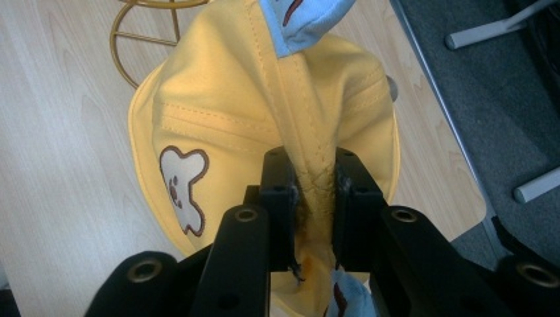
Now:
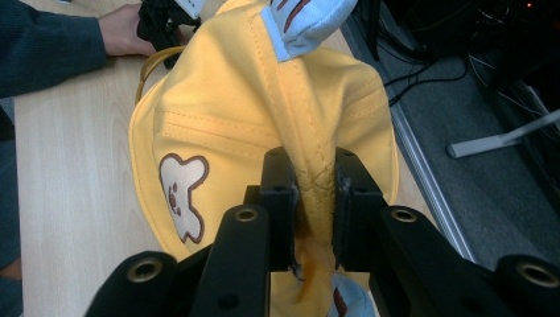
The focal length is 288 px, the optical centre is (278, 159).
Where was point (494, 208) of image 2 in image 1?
[490, 99]
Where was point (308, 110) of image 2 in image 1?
moved
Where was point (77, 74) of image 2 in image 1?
out of view
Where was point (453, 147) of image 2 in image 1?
[452, 37]
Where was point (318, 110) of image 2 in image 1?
moved
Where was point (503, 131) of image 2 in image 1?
[508, 15]
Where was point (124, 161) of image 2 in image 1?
[63, 37]
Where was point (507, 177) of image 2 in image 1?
[507, 67]
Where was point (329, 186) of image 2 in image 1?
moved
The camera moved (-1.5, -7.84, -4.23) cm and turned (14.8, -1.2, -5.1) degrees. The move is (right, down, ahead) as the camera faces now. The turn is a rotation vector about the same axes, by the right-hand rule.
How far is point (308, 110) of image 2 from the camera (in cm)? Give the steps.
In image 1: it moved, so can't triangulate
Estimated depth ~ 9.3 cm
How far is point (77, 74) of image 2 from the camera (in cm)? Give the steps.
In image 1: out of view, so can't triangulate
Estimated depth ~ 44.3 cm
